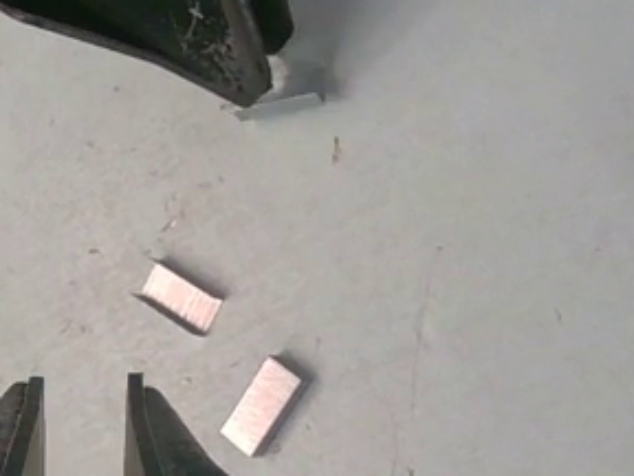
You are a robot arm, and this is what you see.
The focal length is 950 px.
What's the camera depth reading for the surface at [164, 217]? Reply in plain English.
It's about 29.1 cm away.
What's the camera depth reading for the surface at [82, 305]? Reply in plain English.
It's about 29.8 cm away.
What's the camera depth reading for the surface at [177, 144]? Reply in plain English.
It's about 29.3 cm away.
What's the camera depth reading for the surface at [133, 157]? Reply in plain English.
It's about 29.9 cm away.
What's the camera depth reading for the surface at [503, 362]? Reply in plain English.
It's about 24.8 cm away.
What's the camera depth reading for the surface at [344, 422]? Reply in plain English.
It's about 26.0 cm away.
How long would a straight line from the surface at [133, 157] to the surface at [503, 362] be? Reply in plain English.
Straight line: 12.7 cm.
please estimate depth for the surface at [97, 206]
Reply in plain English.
It's about 30.2 cm away.
